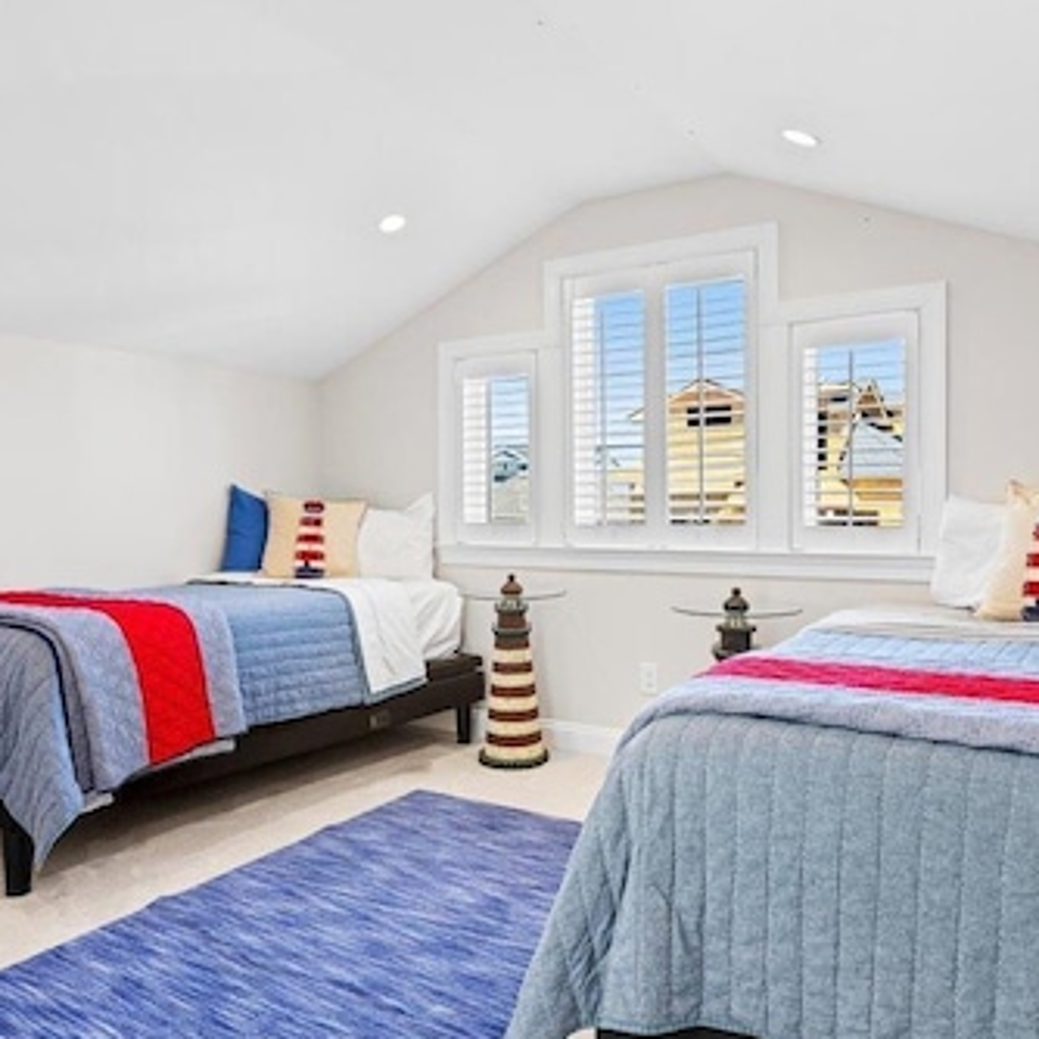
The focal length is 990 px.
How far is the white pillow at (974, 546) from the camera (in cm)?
326.4
